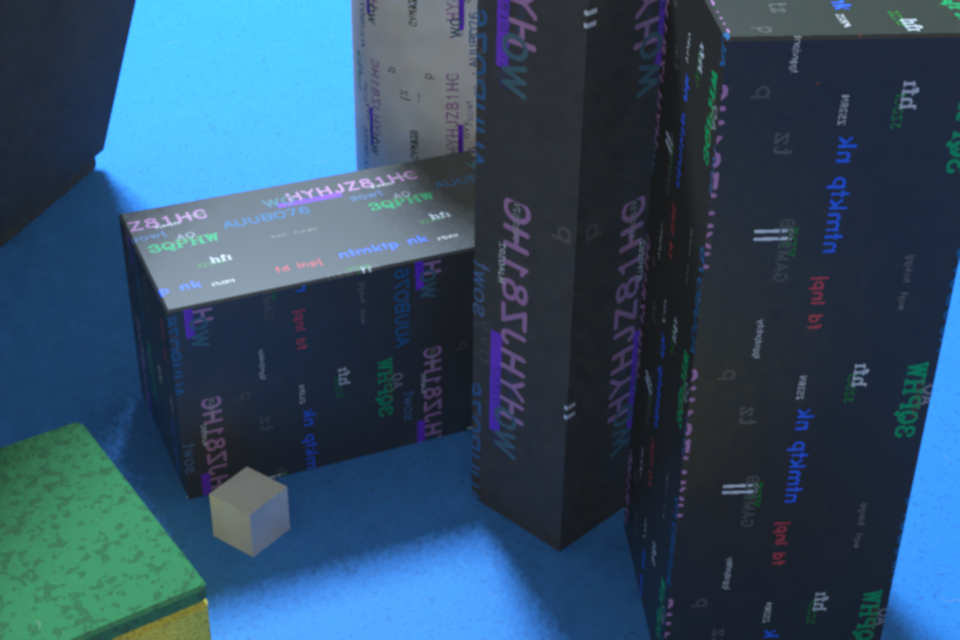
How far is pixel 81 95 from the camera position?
0.66 meters

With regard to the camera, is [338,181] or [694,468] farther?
[338,181]

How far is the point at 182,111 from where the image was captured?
77.2 cm

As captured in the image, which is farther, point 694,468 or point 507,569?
point 507,569

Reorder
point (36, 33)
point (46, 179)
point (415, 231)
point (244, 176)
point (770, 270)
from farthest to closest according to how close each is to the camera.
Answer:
1. point (244, 176)
2. point (46, 179)
3. point (36, 33)
4. point (415, 231)
5. point (770, 270)

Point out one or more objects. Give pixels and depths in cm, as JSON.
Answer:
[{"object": "cube", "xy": [250, 511], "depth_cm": 48.4}]

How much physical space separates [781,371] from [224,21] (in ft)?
1.83

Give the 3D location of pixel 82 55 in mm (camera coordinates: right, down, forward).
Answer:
(-165, -110, 641)

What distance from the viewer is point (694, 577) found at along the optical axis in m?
0.43

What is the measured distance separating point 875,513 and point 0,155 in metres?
0.37

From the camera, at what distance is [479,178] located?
0.45 meters

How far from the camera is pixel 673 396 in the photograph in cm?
41.6

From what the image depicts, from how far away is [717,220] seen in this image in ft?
1.20

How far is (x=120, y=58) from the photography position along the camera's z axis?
0.68m

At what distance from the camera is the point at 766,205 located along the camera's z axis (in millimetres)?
366

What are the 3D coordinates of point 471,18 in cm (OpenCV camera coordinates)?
(-0.3, -10.9, 55.7)

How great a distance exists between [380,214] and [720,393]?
0.570 ft

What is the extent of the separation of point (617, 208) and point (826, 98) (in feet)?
0.33
